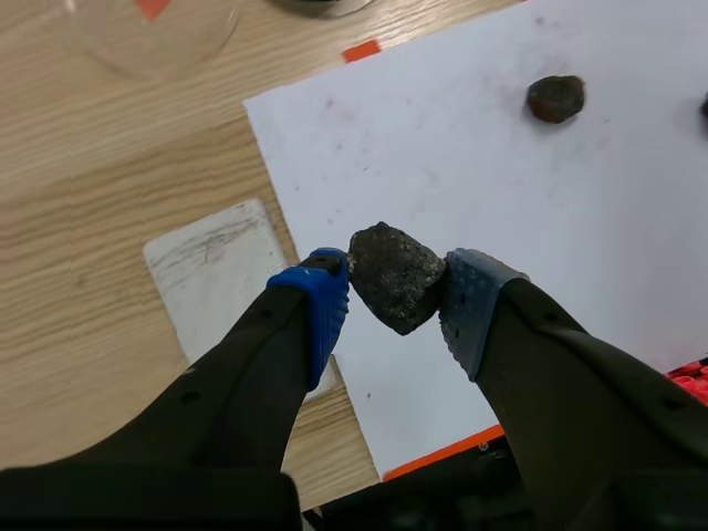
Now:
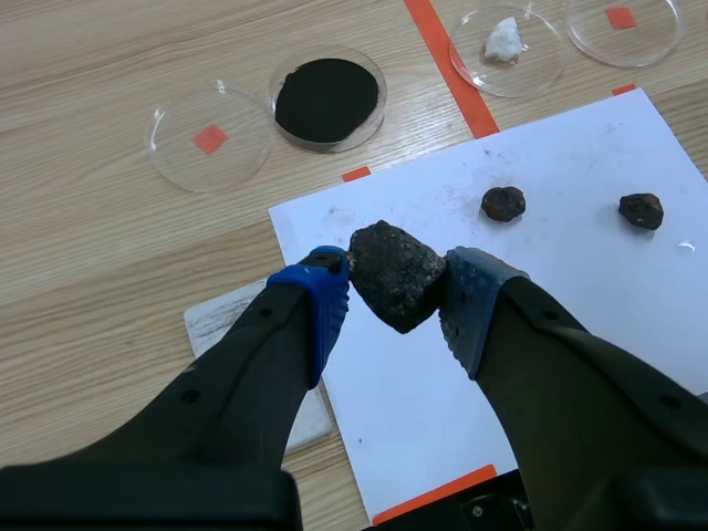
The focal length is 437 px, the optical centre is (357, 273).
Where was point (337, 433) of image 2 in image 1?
[342, 386]
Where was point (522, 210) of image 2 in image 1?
[580, 108]
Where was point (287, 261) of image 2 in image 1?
[272, 178]
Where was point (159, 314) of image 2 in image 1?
[113, 246]
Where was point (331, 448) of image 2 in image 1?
[335, 403]
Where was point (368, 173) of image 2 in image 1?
[378, 49]
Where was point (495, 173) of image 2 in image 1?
[548, 51]
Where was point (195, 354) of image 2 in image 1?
[162, 299]
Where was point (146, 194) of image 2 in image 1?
[72, 77]
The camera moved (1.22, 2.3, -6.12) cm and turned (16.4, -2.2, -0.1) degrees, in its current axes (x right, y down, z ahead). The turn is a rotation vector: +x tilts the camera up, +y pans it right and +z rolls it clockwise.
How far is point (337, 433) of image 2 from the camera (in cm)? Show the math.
Same point in image 1: (342, 386)
Lens distortion: small
With the camera's turn undone = (342, 386) rotated by (-16.4, 2.2, 0.1) degrees = (358, 534)
Disparity in y = 534 − 433 = 101 px
Pixels from centre = 534 − 273 = 261 px
Depth = (focal length × move down − pixels from centre × move ahead) / disparity = (437 × 2.3 − 261 × (-6.12)) / 101 = (1005.1 − (-1597.32)) / 101 = 2602.42 / 101 = 25.8 cm
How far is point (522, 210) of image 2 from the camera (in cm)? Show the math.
Same point in image 1: (580, 108)
Lens distortion: small
With the camera's turn undone = (580, 108) rotated by (-16.4, 2.2, 0.1) degrees = (587, 239)
Disparity in x = 587 − 522 = 65 px
Pixels from centre = 587 − 357 = 230 px
Depth = (focal length × move right − pixels from centre × move ahead) / disparity = (437 × 1.22 − 230 × (-6.12)) / 65 = (533.14 − (-1407.6)) / 65 = 1940.74 / 65 = 29.9 cm
